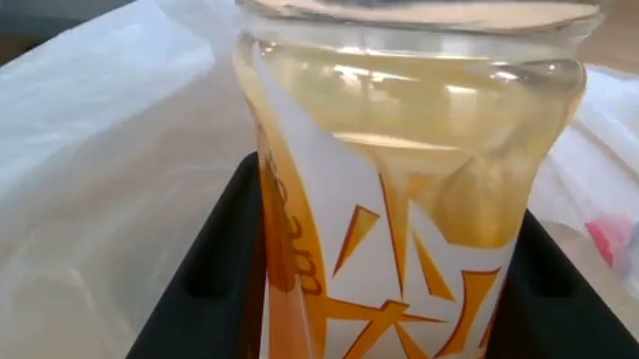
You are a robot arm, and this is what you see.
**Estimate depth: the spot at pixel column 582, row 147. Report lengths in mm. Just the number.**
192

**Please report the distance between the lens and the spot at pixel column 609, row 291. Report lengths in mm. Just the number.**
199

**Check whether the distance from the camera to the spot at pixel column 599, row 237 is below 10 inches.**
yep

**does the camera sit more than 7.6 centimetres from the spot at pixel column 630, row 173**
yep

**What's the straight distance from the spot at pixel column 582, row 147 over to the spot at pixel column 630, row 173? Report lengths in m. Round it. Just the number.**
0.02

